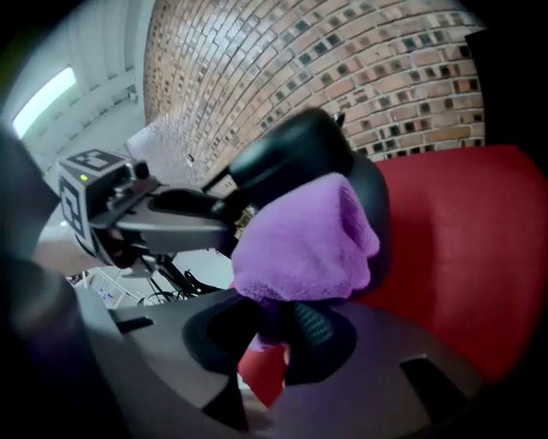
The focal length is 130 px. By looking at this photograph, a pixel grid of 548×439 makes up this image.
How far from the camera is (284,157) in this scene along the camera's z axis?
75 millimetres

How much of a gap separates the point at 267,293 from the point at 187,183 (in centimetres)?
268.3

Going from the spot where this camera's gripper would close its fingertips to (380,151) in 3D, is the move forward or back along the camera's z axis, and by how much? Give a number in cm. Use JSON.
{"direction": "forward", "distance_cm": 34.2}

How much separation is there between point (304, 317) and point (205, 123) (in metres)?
1.25

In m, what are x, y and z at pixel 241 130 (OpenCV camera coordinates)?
(-0.210, -0.579, 0.758)

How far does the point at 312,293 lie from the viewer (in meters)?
0.08

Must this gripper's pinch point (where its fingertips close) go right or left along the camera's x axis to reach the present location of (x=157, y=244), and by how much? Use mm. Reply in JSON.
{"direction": "left", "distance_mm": 87}

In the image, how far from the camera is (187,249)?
0.10 m

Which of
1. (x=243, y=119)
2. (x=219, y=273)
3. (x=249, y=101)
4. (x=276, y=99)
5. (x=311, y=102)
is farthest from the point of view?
(x=219, y=273)

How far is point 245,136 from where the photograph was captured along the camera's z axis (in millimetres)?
785

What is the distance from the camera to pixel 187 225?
8.9 centimetres

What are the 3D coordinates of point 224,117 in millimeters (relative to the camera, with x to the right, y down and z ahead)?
(-323, -678, 716)

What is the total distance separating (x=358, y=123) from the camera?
420mm

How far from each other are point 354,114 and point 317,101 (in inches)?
6.60

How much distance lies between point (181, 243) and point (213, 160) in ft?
4.44

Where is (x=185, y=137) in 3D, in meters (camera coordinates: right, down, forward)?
(-0.928, -0.848, 1.093)

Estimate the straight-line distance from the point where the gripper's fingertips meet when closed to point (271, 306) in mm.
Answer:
25

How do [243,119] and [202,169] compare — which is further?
[202,169]

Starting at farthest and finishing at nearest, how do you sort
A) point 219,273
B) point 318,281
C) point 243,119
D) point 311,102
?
1. point 219,273
2. point 243,119
3. point 311,102
4. point 318,281

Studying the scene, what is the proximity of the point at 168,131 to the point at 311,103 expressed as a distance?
1.69 meters

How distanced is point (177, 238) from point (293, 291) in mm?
95

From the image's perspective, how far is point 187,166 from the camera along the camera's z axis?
1.60 metres

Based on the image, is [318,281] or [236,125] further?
[236,125]

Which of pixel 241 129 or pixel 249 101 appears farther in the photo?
pixel 241 129

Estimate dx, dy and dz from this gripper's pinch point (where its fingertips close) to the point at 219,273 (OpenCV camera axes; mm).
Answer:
(-862, 868, 1835)

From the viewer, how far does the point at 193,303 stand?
0.06 meters

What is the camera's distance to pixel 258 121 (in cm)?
65.1
